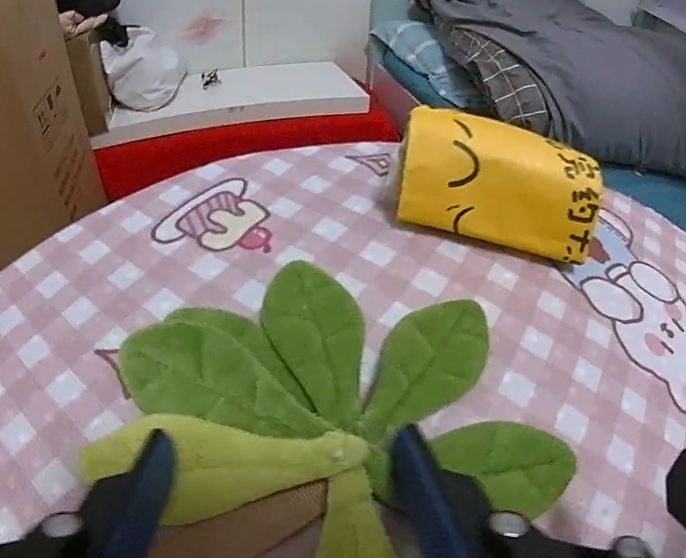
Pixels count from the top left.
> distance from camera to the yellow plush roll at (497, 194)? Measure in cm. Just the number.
17.8
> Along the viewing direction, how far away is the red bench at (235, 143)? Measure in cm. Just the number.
101.4
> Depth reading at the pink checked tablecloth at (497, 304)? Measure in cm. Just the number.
17.2
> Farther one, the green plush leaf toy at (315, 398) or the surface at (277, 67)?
surface at (277, 67)
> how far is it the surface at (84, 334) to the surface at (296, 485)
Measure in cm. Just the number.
9.5
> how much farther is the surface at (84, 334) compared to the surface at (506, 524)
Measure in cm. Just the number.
7.0
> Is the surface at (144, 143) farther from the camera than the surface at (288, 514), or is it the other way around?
surface at (144, 143)
